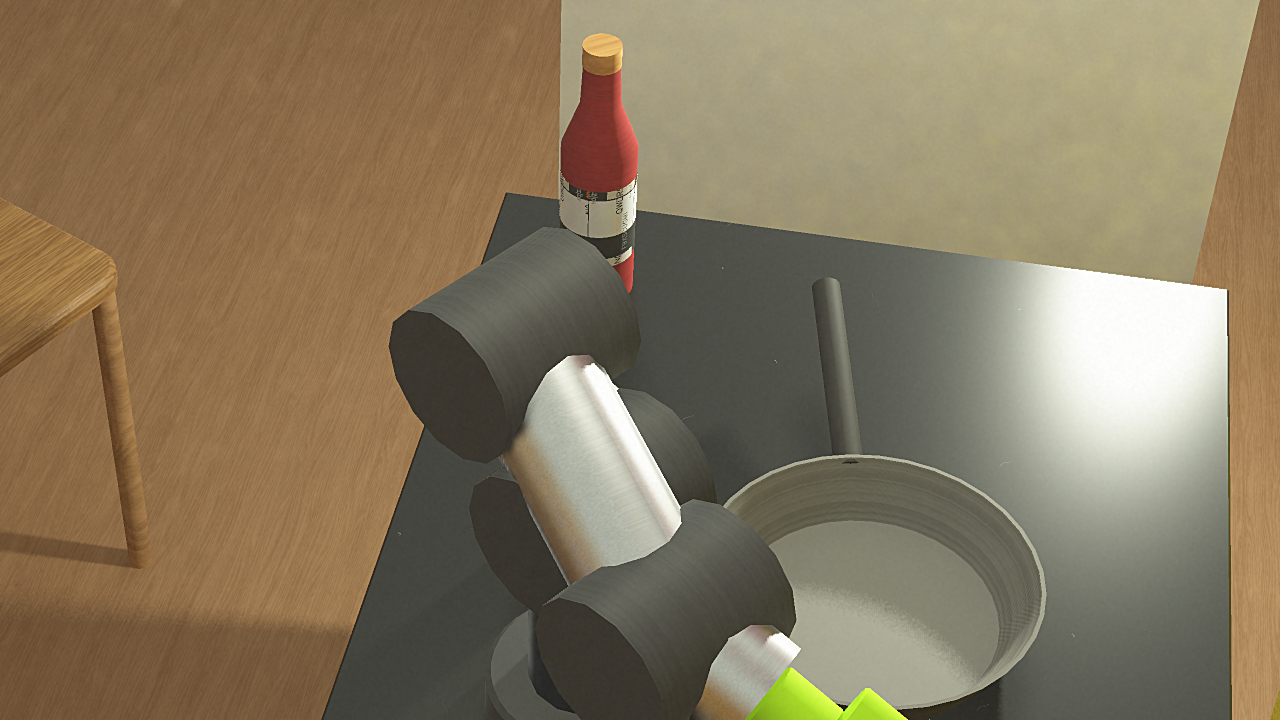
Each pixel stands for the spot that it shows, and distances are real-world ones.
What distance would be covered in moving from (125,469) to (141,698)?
266mm

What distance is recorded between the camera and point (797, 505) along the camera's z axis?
1789 millimetres

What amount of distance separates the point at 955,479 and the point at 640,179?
73.1 cm

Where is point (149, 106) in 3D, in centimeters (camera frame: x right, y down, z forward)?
(-73.3, -37.9, 369.7)

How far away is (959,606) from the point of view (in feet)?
5.72

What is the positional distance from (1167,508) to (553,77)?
2.10 m

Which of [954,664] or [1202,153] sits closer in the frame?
[954,664]

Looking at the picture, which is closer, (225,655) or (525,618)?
(525,618)

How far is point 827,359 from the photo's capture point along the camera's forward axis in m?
1.85

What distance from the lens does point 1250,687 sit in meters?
2.92

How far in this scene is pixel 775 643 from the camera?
4.704ft

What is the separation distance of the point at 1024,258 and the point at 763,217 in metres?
0.26

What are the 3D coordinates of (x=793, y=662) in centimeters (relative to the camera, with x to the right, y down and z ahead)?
(10.5, 20.8, 169.8)

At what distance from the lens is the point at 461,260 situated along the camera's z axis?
3.45 meters

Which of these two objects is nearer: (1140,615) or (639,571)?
(639,571)

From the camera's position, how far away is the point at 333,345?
10.865 ft

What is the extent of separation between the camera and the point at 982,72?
2.27 m
